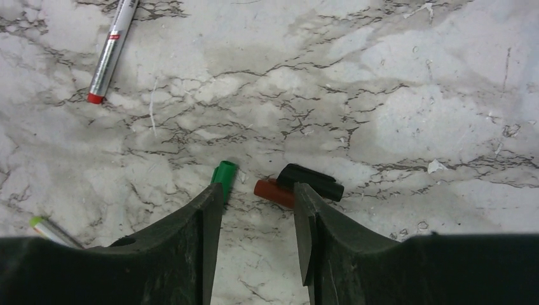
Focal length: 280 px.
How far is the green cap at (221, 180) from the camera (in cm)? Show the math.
Actual size ~ 1.6 cm
Edges: (211, 177), (233, 184)
Size in the image = sqrt((233 - 211)**2 + (184 - 177)**2) = 23 px
Distance = focal length * actual size / size in the image = 280 * 1.6 / 23 = 19.5 cm
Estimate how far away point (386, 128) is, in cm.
16.7
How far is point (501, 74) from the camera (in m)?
0.149
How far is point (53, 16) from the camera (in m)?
0.213
